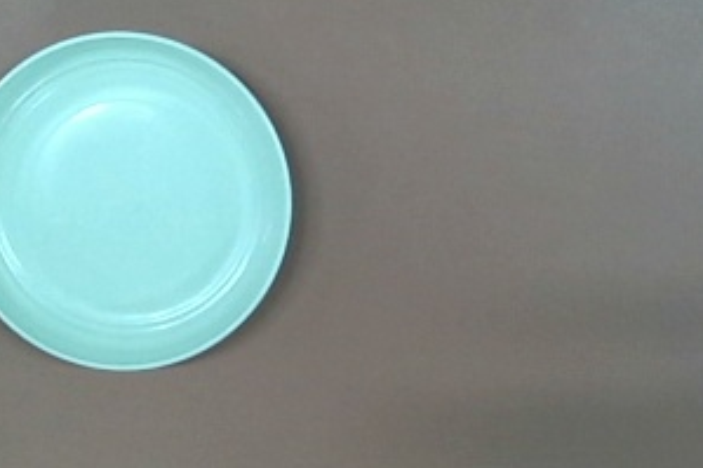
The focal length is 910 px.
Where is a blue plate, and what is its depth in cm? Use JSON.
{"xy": [123, 196], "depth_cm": 54.8}
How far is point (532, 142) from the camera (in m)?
0.544
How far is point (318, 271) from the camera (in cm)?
55.6
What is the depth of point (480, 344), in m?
0.559
